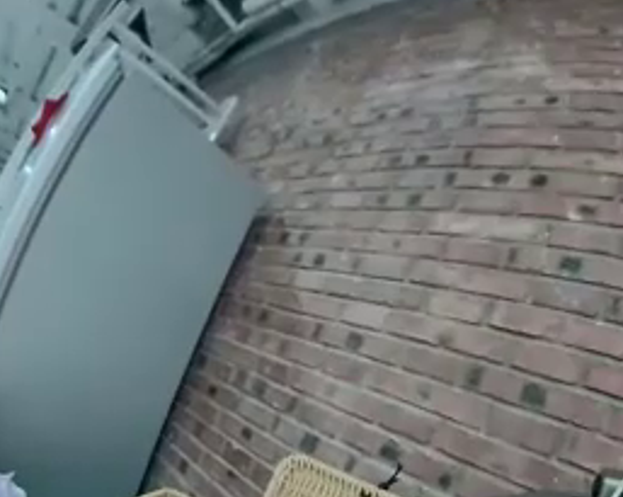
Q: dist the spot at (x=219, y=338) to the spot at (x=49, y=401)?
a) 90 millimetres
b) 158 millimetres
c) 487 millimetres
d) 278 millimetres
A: c
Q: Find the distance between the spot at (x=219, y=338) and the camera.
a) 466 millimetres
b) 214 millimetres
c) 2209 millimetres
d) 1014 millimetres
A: d
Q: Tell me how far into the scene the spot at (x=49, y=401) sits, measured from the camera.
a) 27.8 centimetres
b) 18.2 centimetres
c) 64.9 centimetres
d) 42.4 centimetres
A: c
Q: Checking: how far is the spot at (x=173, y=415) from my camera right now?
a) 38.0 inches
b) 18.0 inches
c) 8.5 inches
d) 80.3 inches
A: a
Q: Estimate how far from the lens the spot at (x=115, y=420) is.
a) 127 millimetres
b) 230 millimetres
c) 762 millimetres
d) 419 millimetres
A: c
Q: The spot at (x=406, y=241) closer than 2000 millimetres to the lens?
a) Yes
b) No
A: a
